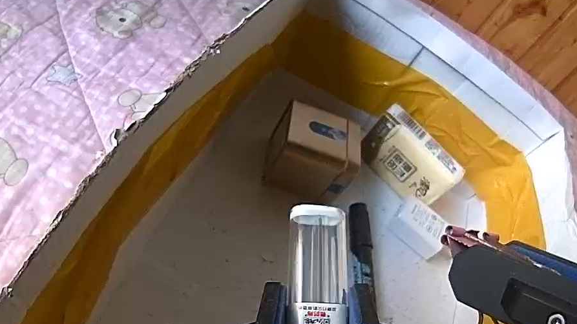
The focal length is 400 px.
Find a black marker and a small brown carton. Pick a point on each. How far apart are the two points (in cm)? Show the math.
Black marker: pixel (362, 239), depth ≈ 26.4 cm
Small brown carton: pixel (313, 152), depth ≈ 24.1 cm
Gap in the image plane ≈ 6.5 cm
Depth gap = 26.4 - 24.1 = 2.3 cm
Distance = sqrt(gap in the image plane^2 + depth gap^2) = sqrt(6.5^2 + 2.3^2) = 6.9 cm
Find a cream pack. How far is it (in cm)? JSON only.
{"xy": [413, 155], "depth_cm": 28.4}
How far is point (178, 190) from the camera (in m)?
0.236
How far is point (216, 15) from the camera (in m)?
0.343
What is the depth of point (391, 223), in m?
0.290
